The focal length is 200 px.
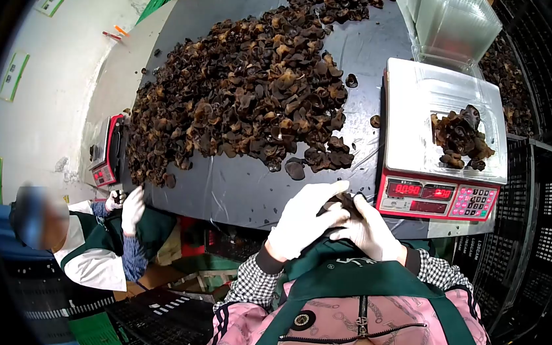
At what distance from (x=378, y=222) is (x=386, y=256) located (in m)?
0.065

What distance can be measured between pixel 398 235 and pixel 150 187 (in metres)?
0.771

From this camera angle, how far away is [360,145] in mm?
414

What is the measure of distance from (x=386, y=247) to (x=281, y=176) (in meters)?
0.277

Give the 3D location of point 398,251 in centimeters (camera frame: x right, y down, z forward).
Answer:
(21.0, 14.1, 28.7)

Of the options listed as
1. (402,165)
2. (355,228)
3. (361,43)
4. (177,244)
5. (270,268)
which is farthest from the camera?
(177,244)

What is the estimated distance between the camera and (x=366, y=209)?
12.12 inches

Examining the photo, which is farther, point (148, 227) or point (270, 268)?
point (148, 227)

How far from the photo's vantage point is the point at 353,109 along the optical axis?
16.78 inches

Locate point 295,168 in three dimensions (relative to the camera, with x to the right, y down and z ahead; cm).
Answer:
(4.1, -0.9, 43.6)

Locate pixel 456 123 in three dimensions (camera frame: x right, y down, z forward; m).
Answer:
(0.294, -0.081, 0.225)

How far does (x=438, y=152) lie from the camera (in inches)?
10.38

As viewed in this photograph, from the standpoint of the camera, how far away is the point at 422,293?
0.176 metres

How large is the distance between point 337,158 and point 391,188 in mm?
129

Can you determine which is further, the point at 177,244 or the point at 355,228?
the point at 177,244

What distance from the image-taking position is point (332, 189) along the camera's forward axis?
0.320 m

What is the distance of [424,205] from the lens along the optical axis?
31.5 cm

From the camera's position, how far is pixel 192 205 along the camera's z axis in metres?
0.557

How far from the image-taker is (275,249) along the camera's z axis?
12.35 inches

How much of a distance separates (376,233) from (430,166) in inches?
5.87

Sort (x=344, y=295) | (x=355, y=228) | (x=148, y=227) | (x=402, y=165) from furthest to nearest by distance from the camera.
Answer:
(x=148, y=227) → (x=355, y=228) → (x=402, y=165) → (x=344, y=295)

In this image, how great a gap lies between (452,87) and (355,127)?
0.798 feet

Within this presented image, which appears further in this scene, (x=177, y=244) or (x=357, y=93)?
(x=177, y=244)
